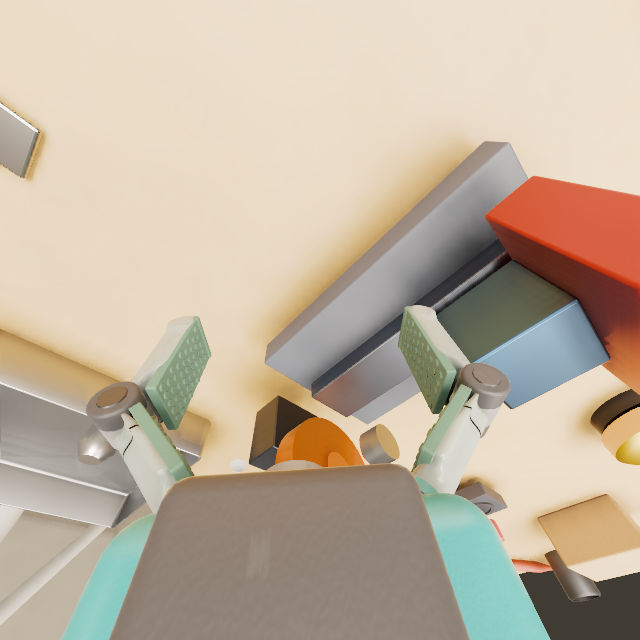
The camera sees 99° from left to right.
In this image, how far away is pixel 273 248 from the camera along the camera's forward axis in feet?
0.77

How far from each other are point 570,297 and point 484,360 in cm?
4.8

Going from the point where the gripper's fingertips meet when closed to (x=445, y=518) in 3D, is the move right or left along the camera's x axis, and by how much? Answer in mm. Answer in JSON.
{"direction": "right", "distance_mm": 30}

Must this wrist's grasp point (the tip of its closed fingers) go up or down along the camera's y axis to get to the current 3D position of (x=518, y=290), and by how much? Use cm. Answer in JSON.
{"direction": "up", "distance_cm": 2.2}

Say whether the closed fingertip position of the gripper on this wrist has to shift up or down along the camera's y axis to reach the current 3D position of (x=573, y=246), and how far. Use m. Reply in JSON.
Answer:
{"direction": "up", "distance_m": 0.034}

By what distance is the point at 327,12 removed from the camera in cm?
15.7

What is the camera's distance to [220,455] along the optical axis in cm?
41.1

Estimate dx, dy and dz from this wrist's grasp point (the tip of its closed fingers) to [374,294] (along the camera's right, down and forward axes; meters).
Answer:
(0.051, -0.025, 0.081)

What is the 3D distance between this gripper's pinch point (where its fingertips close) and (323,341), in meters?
0.11

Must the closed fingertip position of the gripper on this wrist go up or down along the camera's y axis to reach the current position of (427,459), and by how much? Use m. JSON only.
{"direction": "down", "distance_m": 0.032}

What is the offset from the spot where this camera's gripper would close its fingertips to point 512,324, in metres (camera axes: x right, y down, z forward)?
(0.110, -0.003, 0.009)

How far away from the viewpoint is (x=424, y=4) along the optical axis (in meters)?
0.16

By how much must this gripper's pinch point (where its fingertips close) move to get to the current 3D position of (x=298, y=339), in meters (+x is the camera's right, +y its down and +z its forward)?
(-0.011, 0.012, 0.103)

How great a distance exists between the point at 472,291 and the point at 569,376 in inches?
2.84

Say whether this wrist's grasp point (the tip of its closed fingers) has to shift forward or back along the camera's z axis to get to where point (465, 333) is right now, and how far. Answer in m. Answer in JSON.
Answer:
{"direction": "forward", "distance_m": 0.028}

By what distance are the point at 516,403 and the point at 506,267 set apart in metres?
0.09

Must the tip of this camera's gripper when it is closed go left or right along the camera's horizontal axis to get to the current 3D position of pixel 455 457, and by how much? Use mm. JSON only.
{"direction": "right", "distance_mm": 46}

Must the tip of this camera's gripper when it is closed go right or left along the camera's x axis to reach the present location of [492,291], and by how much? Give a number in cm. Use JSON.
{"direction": "right", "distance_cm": 11.3}

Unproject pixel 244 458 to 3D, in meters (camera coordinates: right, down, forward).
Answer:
(-0.116, 0.213, 0.419)

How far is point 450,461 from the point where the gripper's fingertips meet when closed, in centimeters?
8.2
